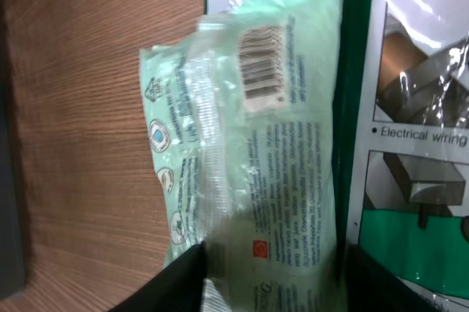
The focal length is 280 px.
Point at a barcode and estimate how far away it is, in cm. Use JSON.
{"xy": [260, 54], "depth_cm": 8.5}
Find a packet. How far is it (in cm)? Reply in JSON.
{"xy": [452, 217], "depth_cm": 7.7}
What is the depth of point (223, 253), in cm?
9.2
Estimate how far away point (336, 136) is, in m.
0.094
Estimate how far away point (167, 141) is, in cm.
10.8
